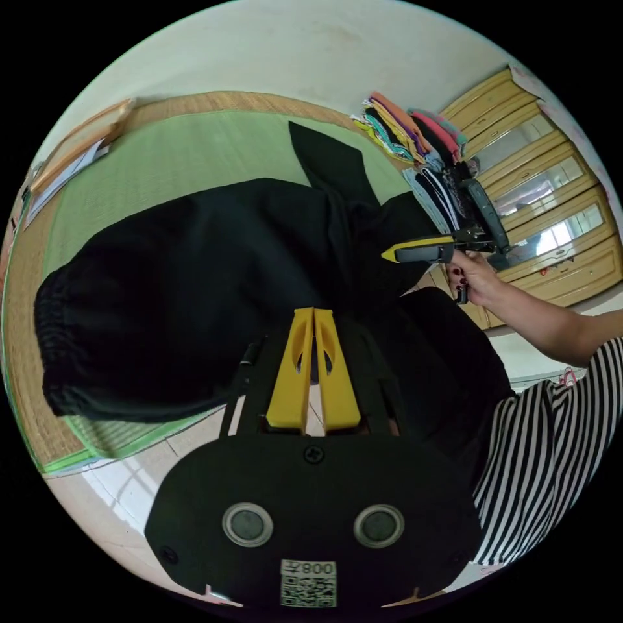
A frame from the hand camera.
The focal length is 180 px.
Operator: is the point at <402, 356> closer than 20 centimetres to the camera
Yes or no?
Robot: no
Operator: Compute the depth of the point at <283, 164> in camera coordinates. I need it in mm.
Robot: Approximately 316 millimetres.
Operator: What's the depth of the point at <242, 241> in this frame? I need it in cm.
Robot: The point at <242, 241> sits about 21.2 centimetres away.
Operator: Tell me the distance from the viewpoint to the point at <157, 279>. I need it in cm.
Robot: Somewhere near 16.2 centimetres.
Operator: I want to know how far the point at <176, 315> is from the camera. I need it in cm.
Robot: The camera is 17.0 centimetres from the point at <176, 315>.
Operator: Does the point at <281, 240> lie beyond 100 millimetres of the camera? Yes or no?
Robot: yes
